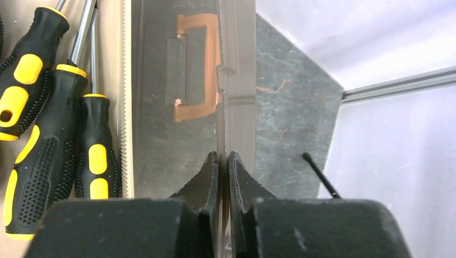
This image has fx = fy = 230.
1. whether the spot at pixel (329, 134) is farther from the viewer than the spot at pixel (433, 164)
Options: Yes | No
Yes
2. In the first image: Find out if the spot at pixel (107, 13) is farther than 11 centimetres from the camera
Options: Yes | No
Yes
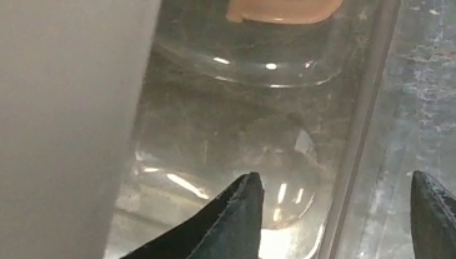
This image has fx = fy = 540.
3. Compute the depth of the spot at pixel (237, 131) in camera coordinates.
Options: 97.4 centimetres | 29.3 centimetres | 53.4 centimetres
29.3 centimetres
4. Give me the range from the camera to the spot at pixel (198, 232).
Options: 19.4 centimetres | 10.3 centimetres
10.3 centimetres
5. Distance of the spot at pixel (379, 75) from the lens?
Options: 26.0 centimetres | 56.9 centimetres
26.0 centimetres
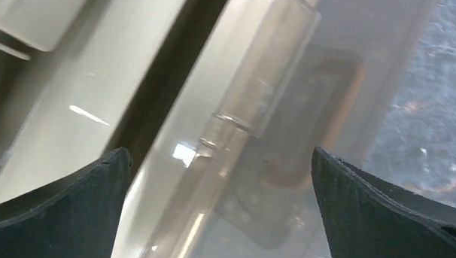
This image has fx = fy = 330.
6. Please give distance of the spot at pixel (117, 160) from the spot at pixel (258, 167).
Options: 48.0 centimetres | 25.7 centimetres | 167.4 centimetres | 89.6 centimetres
25.7 centimetres
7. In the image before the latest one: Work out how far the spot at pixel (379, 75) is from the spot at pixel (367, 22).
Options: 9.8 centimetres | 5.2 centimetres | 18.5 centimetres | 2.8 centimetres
2.8 centimetres
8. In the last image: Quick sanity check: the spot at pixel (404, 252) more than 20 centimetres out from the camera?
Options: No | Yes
No
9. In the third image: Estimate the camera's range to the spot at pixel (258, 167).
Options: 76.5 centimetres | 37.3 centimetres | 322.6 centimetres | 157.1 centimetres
37.3 centimetres
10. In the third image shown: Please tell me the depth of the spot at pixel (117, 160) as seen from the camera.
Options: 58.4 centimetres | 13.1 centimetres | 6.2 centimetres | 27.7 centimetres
13.1 centimetres
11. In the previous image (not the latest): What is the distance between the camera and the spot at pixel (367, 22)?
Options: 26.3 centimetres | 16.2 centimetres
26.3 centimetres
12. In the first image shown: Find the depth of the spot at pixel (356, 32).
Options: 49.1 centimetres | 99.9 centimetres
49.1 centimetres
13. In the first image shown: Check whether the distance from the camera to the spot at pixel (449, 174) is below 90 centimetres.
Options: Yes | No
Yes
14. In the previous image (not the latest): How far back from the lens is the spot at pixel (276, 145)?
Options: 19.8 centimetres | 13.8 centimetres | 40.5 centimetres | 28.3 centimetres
28.3 centimetres
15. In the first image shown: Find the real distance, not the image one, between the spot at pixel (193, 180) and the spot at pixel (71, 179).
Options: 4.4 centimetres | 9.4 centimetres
9.4 centimetres
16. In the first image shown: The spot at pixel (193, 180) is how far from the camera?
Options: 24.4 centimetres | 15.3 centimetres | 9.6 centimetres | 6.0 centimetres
9.6 centimetres
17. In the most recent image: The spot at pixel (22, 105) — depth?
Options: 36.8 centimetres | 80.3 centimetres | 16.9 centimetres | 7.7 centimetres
16.9 centimetres
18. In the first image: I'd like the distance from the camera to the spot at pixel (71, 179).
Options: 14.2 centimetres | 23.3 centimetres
14.2 centimetres
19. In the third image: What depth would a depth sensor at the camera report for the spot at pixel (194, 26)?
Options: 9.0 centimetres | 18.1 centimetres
18.1 centimetres
